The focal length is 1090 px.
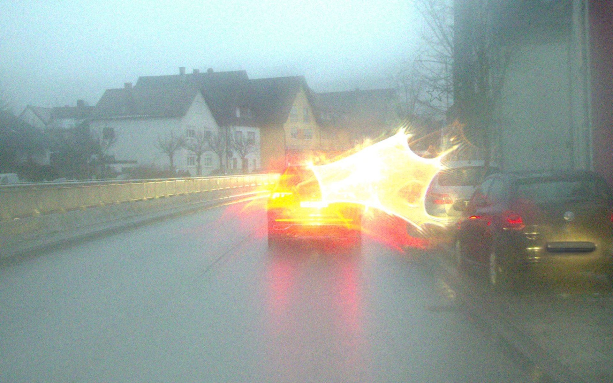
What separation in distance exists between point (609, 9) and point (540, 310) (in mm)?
13771

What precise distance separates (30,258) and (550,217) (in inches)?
349

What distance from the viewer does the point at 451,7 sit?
18.7 meters

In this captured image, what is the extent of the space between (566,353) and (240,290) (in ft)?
19.6

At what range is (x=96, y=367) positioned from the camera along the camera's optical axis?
8.53 meters

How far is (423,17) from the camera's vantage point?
17606 millimetres

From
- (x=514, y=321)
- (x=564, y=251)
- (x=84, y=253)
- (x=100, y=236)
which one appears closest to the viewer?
(x=514, y=321)

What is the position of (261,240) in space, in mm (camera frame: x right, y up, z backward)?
(-774, -951, -19981)

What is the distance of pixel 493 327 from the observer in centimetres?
1079

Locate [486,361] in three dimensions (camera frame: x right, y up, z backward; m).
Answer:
(1.49, -1.41, -8.95)

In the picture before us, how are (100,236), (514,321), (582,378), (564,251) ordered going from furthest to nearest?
(100,236) > (564,251) > (514,321) > (582,378)

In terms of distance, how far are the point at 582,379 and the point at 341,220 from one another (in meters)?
12.0

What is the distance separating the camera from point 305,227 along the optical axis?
19.9 meters

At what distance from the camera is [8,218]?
19833 mm

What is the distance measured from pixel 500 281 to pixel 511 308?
2.51 feet

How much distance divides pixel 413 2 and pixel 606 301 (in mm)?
6935

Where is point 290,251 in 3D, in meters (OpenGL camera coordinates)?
(-0.26, -1.16, -19.94)

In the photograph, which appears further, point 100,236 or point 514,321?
point 100,236

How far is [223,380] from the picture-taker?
26.7 feet

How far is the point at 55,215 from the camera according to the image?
77.0 ft

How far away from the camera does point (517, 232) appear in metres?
12.7

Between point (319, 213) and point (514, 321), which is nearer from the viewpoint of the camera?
point (514, 321)
